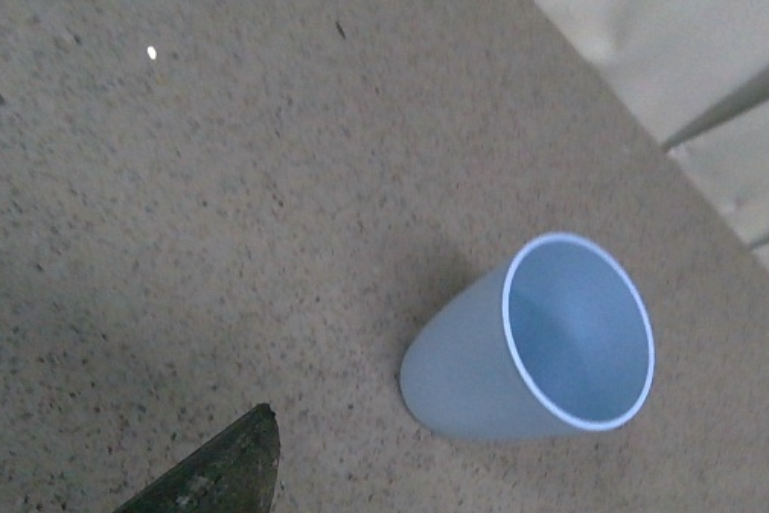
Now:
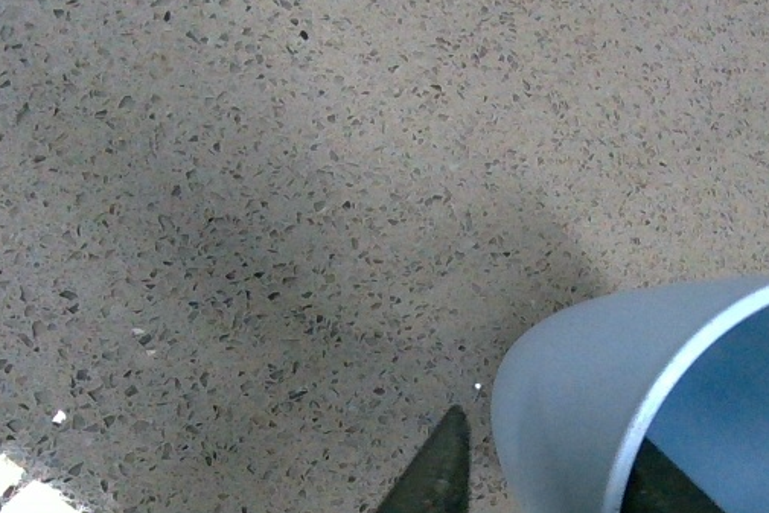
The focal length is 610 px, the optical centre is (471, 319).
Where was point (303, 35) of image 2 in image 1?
[282, 205]
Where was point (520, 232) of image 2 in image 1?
[421, 304]
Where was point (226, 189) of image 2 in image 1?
[251, 297]
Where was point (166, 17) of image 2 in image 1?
[207, 205]
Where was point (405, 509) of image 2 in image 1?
on the gripper
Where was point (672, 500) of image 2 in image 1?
on the gripper
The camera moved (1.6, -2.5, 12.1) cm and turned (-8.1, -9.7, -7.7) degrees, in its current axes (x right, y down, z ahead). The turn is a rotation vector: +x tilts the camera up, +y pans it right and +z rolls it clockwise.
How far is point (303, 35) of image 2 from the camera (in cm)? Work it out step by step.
Match in image 1: (282, 205)
Lens distortion: small
Without the rotation = (282, 205) rotated by (8.1, 9.7, 7.7) degrees = (408, 101)
Shift in x = 408 − 303 = 105 px
Pixels from centre = 408 − 471 = -63 px
Depth = (focal length × move right − pixels from centre × move ahead) ÷ shift = (610 × 1.6 − (-63) × 12.1) ÷ 105 = (976 − (-762.3)) ÷ 105 = 1738.3 ÷ 105 = 16.6 cm
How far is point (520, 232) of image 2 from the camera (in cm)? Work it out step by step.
Match in image 1: (421, 304)
Lens distortion: small
Without the rotation = (421, 304) rotated by (8.1, 9.7, 7.7) degrees = (533, 217)
Shift in y = 217 − 232 = -15 px
Pixels from centre = 217 − 319 = -102 px
Depth = (focal length × move down − pixels from centre × move ahead) ÷ shift = (610 × (-2.5) − (-102) × 12.1) ÷ (-15) = (-1525 − (-1234.2)) ÷ (-15) = -290.8 ÷ (-15) = 19.4 cm
